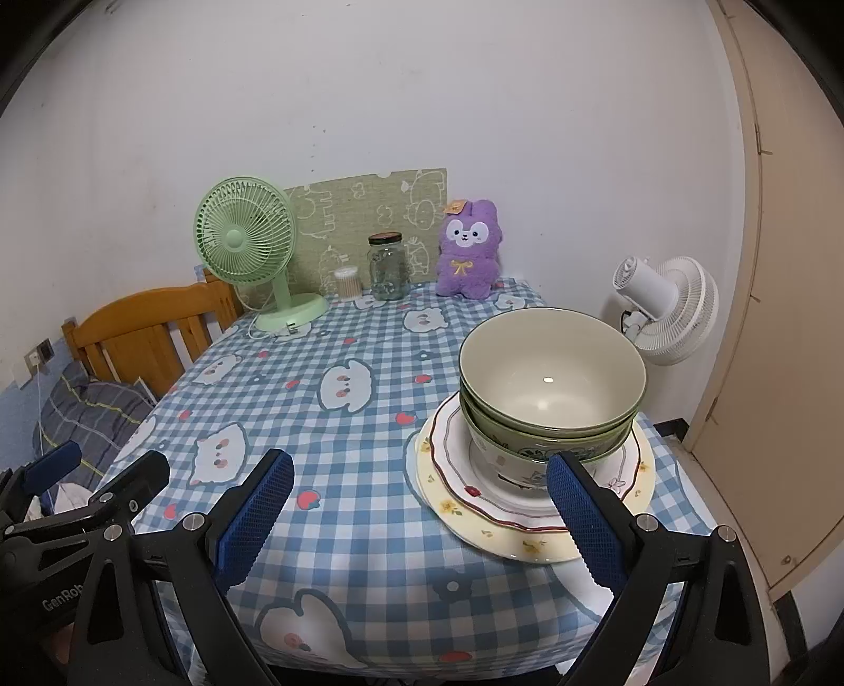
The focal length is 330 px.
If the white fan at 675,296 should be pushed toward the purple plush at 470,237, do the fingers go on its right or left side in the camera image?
right

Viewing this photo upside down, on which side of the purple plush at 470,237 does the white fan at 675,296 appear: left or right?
left

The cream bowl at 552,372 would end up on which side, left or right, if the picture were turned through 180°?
left

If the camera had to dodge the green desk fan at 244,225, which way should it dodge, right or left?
right

